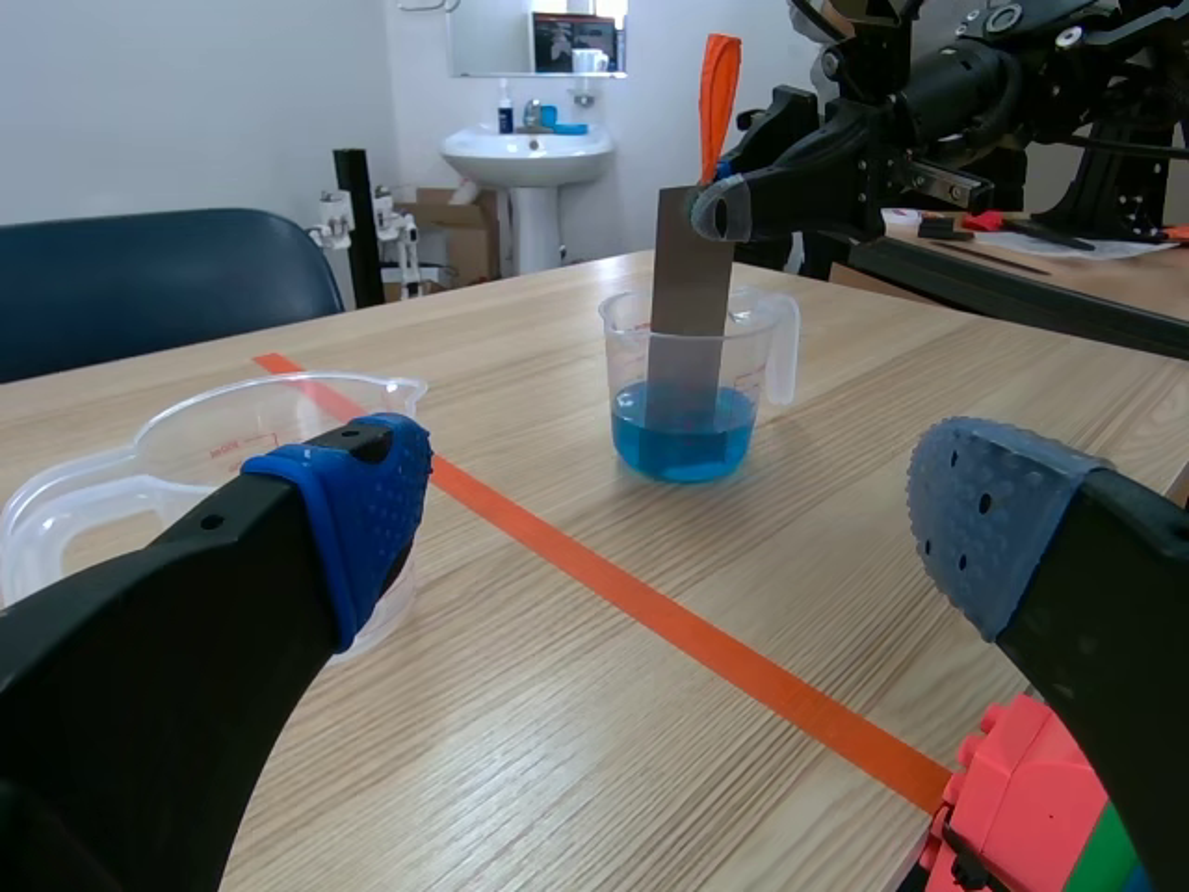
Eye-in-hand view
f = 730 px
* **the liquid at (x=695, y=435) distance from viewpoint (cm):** 37
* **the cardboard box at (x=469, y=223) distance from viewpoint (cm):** 256
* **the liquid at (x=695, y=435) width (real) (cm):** 7
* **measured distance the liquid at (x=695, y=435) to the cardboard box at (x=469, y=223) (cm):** 239
